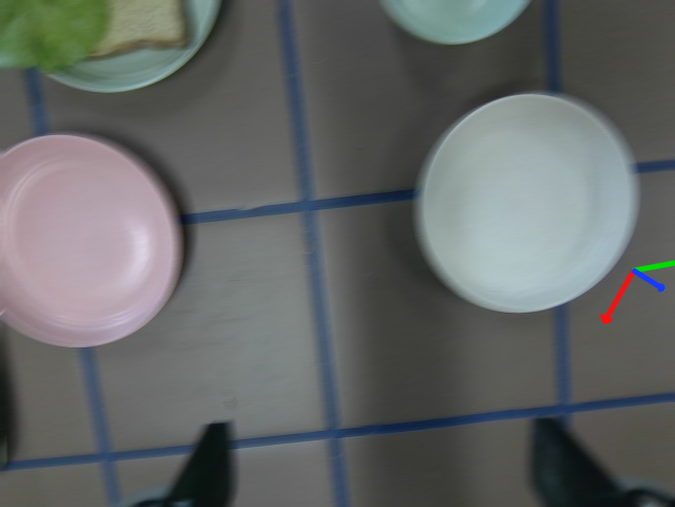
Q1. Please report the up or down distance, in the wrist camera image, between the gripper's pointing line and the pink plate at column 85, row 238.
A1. 1.5 inches up in the wrist view.

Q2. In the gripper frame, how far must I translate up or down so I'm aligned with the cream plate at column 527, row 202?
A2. Approximately 2.9 inches up.

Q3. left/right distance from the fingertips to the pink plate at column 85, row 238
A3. Around 10.3 inches to the left.

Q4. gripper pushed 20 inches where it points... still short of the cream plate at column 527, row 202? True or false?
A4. False.

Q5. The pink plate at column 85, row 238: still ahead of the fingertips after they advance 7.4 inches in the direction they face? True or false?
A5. True.

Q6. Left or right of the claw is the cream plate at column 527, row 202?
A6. Right, judging by the image.

